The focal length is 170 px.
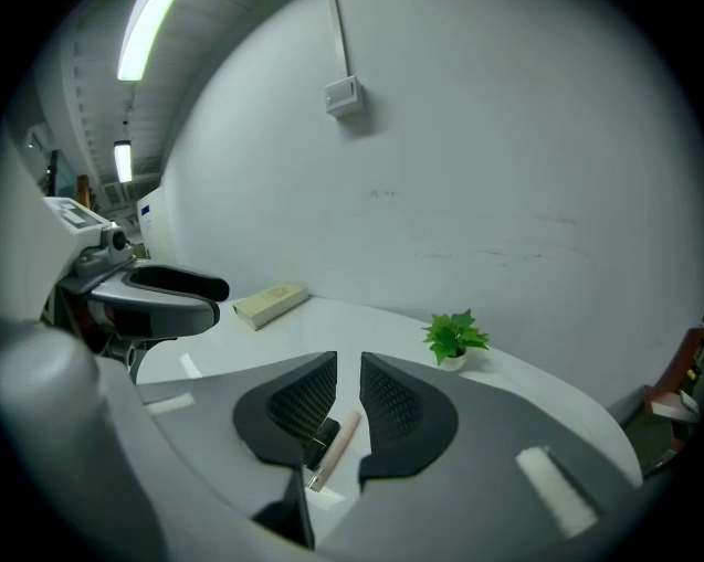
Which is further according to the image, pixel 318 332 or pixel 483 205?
pixel 318 332

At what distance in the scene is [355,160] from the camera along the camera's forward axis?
1.192 ft

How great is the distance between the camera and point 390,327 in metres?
0.403

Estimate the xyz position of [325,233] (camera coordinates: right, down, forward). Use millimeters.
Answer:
(-79, -141, 480)

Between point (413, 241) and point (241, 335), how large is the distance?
523mm

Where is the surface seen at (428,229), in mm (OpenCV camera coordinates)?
(176, -119, 355)

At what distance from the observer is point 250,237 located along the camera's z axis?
26.00 inches

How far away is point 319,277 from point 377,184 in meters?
0.335

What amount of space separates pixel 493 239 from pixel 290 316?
0.574 m

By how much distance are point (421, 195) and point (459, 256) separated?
16.4 centimetres

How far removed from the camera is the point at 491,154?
0.231 meters

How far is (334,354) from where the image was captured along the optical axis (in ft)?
0.327

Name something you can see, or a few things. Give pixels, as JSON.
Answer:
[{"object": "lipstick", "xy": [319, 437]}]

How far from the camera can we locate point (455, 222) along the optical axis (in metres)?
0.322

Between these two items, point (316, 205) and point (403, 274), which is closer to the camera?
point (403, 274)

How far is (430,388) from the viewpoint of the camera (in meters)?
0.066

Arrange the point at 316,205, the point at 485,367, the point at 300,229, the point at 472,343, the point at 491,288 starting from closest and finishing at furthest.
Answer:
the point at 472,343, the point at 485,367, the point at 491,288, the point at 316,205, the point at 300,229

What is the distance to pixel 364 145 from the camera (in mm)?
338
